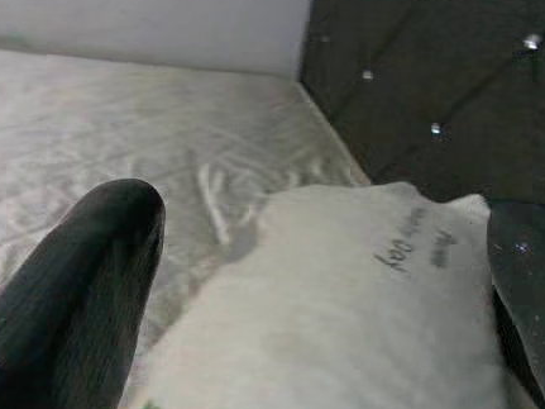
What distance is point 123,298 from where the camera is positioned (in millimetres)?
82

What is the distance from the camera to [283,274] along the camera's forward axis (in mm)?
465

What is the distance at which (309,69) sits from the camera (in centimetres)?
125.7

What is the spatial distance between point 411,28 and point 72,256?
842 mm

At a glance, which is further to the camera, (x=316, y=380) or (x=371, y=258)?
(x=371, y=258)

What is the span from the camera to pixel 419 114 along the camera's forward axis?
2.619 ft

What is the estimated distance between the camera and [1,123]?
904 mm

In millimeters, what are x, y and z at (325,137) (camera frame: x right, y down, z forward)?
(113, -143, 1073)

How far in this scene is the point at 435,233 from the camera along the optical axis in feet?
1.82

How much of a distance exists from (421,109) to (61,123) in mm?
634

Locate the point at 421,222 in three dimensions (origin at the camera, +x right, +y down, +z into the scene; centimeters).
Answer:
(16.7, 1.9, 56.8)

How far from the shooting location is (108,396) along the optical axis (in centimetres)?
8.1

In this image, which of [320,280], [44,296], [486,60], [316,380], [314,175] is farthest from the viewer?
[314,175]

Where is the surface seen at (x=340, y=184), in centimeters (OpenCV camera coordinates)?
(12.5, -3.8, 92.8)

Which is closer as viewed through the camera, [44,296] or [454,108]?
[44,296]

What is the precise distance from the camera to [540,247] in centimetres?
8.1

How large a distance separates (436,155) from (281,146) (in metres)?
0.35

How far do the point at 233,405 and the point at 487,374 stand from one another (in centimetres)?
21.6

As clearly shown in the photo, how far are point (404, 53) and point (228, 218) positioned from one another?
15.71 inches

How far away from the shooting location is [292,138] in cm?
104.5

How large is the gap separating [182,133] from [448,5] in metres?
0.52

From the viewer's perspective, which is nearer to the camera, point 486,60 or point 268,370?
point 268,370

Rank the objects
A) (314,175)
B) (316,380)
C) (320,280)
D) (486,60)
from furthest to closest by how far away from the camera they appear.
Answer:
1. (314,175)
2. (486,60)
3. (320,280)
4. (316,380)
